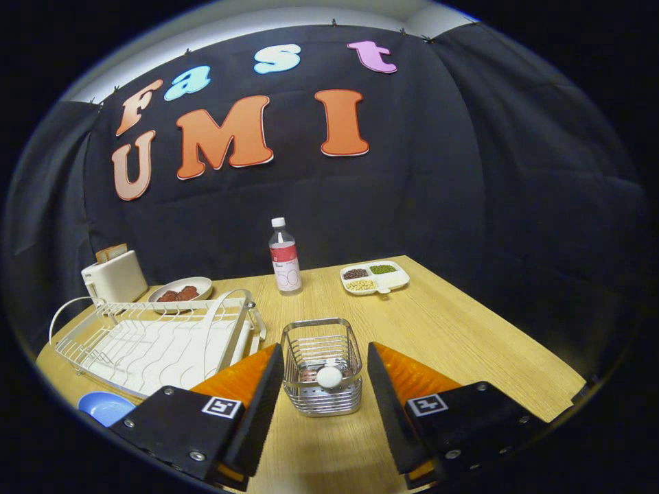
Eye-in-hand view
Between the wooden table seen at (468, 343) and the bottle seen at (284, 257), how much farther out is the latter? The front-to-back separation from the wooden table seen at (468, 343) back to the bottle seen at (284, 257) is 215 millimeters.
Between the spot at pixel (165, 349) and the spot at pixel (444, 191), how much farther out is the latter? The front-to-back separation from the spot at pixel (165, 349) back to the spot at pixel (444, 191) is 386 millimeters.
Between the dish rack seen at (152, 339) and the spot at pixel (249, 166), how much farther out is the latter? The front-to-back separation from the dish rack seen at (152, 339) back to the spot at pixel (249, 166) is 344 millimeters.
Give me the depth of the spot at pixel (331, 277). From the viewpoint of this photo, the spot at pixel (331, 277) is 587 millimeters away.
